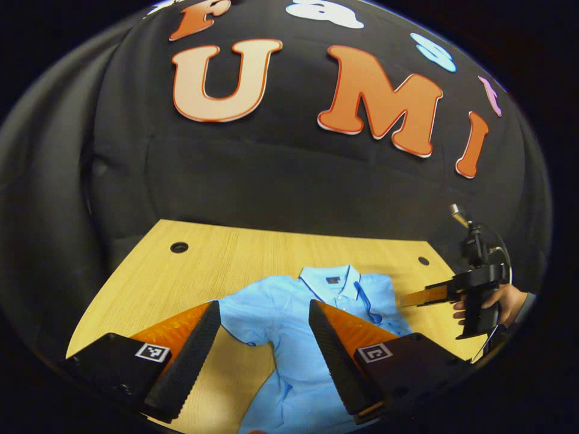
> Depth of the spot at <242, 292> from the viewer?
~15.2 inches
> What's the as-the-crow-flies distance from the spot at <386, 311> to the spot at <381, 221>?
~14.4 inches
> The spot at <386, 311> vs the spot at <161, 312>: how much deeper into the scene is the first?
~3.4 inches
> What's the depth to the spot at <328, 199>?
~22.7 inches
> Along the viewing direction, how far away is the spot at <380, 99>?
~15.1 inches
